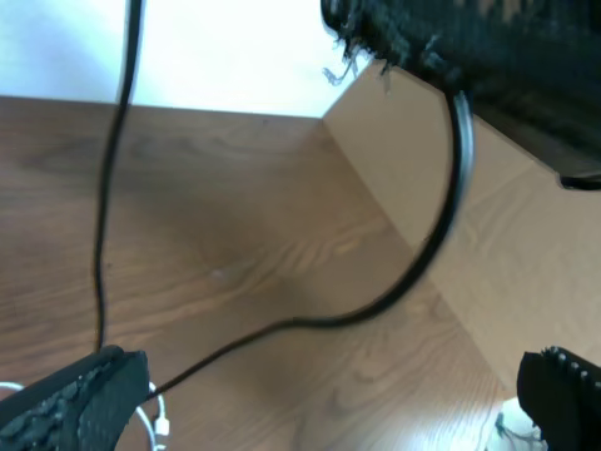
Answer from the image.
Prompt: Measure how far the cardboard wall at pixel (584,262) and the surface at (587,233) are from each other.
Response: Around 5.9 centimetres

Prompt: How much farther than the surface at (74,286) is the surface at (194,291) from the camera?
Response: Around 8.8 centimetres

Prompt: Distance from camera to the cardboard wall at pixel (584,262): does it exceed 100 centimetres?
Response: No

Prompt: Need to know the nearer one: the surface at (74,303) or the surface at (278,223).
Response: The surface at (74,303)

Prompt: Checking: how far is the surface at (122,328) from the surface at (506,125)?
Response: Around 46.0 centimetres

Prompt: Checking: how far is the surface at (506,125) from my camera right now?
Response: Around 8.9 centimetres

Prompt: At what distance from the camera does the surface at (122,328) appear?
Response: Around 45.8 centimetres

